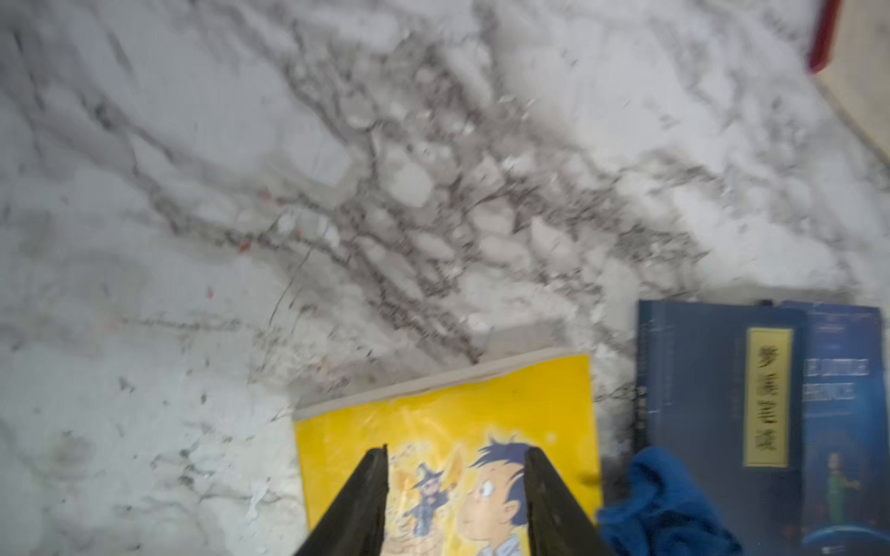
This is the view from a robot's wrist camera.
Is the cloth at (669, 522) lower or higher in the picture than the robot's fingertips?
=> Lower
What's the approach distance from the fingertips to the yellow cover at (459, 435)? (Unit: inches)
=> 1.5
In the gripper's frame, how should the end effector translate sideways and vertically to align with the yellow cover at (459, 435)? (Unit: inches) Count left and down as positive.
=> -0.2, 1.5
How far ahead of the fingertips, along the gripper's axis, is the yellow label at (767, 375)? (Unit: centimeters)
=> 10.4
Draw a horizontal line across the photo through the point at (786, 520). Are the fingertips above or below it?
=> Above
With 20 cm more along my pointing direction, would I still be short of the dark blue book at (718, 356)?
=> No
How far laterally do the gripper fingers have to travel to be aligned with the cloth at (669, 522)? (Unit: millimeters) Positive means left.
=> -110
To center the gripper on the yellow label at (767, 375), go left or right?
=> right
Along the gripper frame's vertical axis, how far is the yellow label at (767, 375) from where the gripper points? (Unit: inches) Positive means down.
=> 2.5
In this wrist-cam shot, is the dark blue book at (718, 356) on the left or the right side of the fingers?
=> right
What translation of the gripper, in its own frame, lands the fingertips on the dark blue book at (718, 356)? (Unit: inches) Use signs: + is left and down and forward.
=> -7.3, 2.0, 4.2
